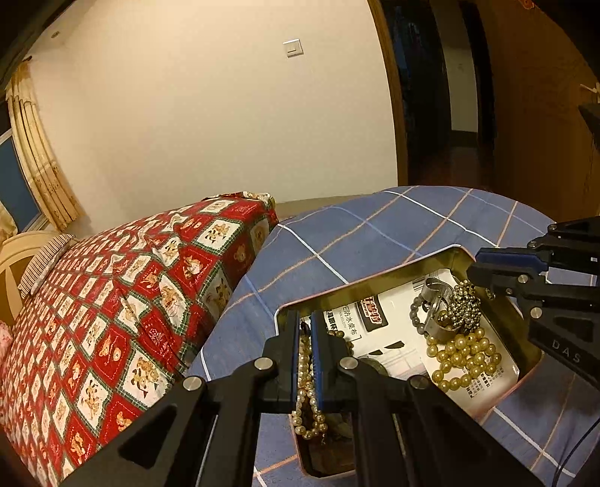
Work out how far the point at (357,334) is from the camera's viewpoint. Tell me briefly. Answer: About 209 mm from the camera.
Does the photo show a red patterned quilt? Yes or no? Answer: Yes
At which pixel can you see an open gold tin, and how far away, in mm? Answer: (375,287), 213 mm
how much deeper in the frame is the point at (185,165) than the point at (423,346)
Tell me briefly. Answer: 1213 mm, approximately.
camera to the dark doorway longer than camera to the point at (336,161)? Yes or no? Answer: Yes
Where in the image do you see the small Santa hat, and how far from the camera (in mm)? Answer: I don't see a small Santa hat.
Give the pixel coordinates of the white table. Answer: There isn't a white table in this view.
